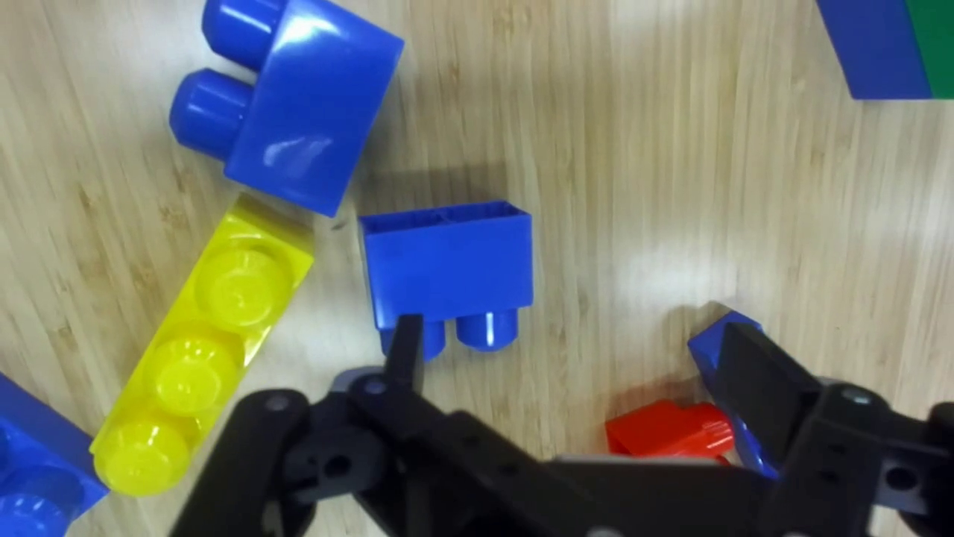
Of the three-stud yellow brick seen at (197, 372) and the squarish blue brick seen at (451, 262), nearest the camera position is the three-stud yellow brick.
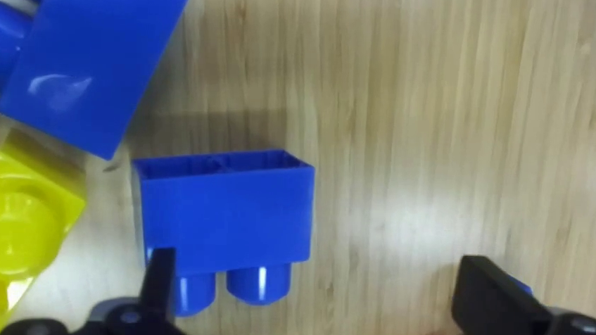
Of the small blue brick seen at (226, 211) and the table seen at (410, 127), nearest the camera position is the small blue brick.
